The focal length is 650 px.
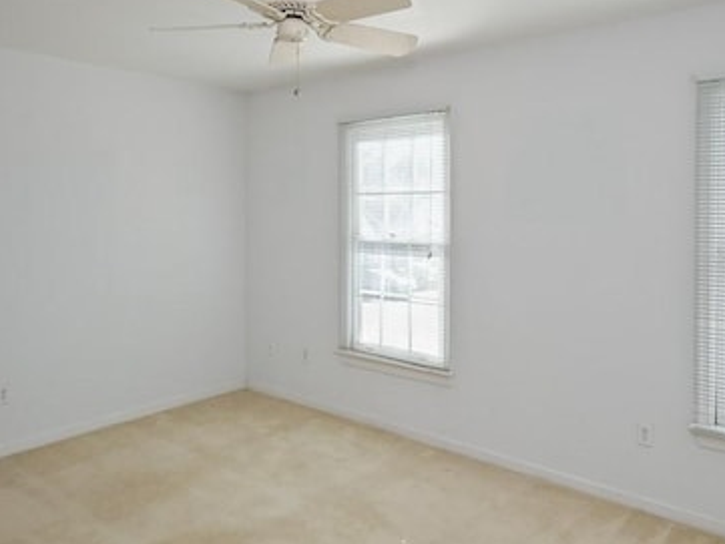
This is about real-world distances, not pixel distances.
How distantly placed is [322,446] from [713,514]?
2.27 m

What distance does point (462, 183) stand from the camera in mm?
3954

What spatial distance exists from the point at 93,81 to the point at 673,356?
396cm

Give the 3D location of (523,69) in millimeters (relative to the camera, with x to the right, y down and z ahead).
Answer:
(900, -1130, 3643)

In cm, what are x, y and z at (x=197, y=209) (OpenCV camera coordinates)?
(-129, -48, 515)

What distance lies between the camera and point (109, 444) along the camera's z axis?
424 cm

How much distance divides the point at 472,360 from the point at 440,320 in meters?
0.35

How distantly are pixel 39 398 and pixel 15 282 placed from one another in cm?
78

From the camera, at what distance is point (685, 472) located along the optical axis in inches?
122

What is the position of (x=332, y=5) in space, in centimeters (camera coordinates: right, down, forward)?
(-10, -93, 231)

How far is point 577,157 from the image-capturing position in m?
3.44

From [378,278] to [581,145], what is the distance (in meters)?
1.70

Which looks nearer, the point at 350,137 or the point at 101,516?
the point at 101,516

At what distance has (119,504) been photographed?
3.35 meters

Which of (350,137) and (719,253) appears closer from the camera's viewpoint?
(719,253)

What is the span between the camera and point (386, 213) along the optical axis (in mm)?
4470

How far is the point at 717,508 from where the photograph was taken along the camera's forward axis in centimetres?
298

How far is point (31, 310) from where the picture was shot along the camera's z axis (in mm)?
4211

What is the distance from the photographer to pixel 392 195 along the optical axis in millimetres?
4411

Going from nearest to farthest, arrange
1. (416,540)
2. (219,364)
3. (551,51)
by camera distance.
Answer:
(416,540) < (551,51) < (219,364)

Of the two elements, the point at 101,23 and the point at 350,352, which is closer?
the point at 101,23

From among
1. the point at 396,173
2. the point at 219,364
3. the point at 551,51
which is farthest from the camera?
the point at 219,364

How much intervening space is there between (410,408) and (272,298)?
1.61 metres
